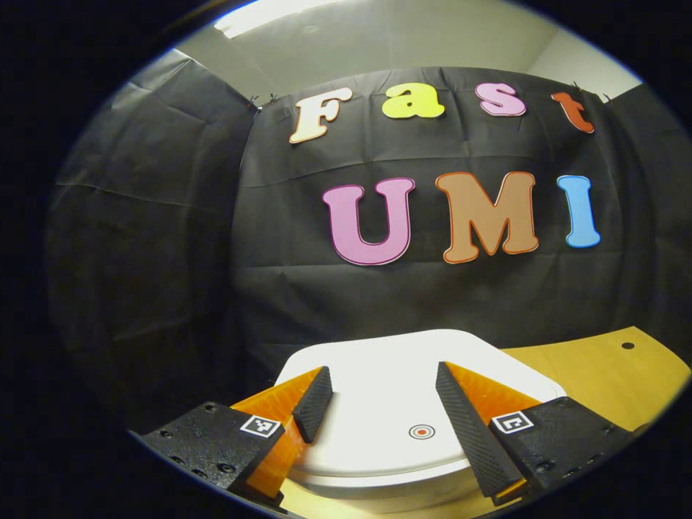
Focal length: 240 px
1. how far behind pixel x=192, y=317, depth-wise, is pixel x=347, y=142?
96 mm.
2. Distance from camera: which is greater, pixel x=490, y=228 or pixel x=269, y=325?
Pixel x=269, y=325.
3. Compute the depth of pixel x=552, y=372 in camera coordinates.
309 mm.
